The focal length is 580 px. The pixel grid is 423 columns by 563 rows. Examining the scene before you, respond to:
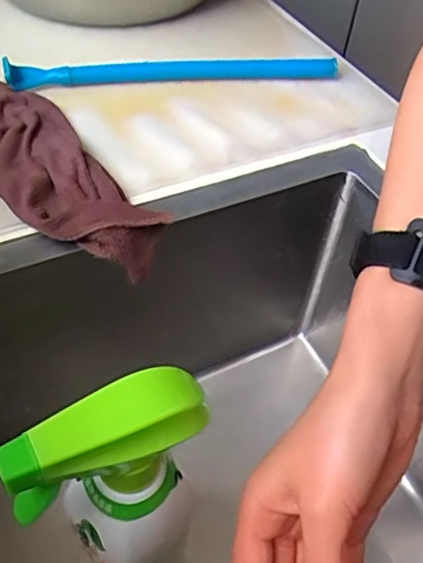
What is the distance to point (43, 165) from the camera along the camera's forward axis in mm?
382

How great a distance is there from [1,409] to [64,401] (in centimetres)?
5.0

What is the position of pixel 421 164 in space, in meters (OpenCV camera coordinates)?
(0.110, -0.062, 0.301)

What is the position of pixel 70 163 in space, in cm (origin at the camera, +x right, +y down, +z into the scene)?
(-9.2, -7.8, 37.4)

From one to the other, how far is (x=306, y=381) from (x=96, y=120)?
30.1 centimetres

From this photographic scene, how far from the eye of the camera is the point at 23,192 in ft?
1.192

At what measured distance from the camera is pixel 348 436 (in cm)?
26.4

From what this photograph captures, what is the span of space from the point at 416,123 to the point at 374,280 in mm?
95

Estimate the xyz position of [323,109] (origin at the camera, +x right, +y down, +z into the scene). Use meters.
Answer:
(0.094, -0.145, 0.477)

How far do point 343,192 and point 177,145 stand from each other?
0.431ft

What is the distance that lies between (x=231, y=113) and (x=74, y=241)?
18.1 cm

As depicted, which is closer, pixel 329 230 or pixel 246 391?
pixel 329 230

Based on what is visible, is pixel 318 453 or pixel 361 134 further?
pixel 361 134

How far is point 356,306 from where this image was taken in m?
0.292

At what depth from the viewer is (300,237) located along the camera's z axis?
0.467 metres

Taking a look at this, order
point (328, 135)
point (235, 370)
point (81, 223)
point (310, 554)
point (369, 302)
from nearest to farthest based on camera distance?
1. point (310, 554)
2. point (369, 302)
3. point (81, 223)
4. point (328, 135)
5. point (235, 370)

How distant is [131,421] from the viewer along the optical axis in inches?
9.62

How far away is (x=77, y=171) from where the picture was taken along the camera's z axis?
0.372 metres

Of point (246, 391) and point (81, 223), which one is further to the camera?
point (246, 391)

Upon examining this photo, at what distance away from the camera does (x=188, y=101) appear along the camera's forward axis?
0.467 meters

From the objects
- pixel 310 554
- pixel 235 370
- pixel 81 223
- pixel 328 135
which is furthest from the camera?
pixel 235 370

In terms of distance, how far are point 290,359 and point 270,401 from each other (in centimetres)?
4.4

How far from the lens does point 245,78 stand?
0.495 meters
